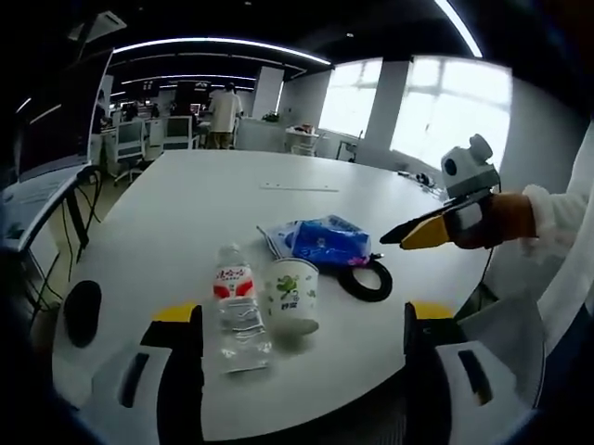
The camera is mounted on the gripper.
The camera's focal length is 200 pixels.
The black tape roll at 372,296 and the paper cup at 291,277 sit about 15.0 centimetres from each other.
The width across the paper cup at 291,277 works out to 5.8 centimetres.
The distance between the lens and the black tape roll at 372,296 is 28.3 centimetres.
